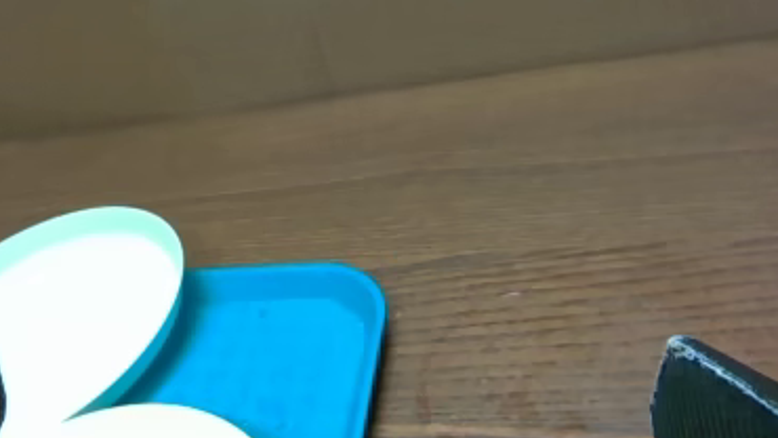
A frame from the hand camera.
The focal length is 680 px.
the tray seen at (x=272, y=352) lateral offset from the jaws: 1 inch left
tool tip to the tray along axis: 8 inches
